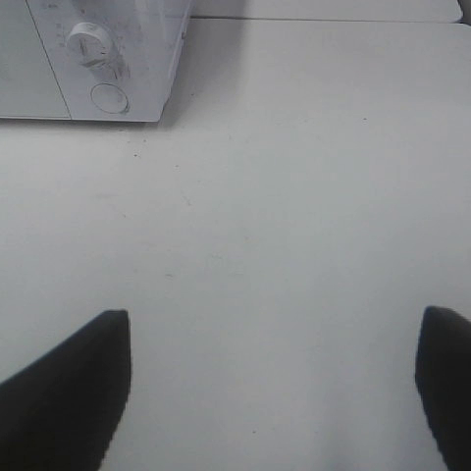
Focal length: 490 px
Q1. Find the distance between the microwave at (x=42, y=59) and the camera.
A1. I'd say 46.6 cm.

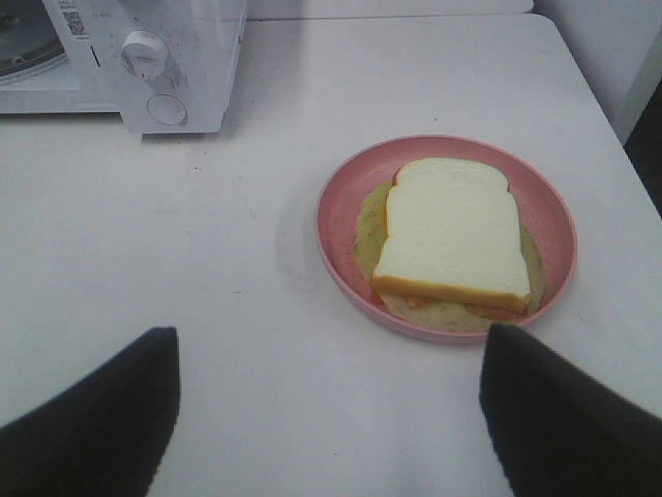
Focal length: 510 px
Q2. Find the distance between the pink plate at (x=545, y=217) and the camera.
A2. I'd say 43.3 cm.

